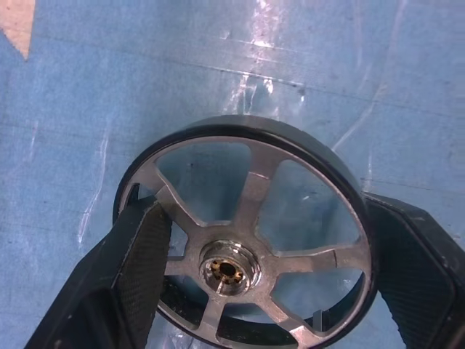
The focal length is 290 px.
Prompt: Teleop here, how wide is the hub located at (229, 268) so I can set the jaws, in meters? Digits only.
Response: 0.018

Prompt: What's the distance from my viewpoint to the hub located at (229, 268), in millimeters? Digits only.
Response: 90

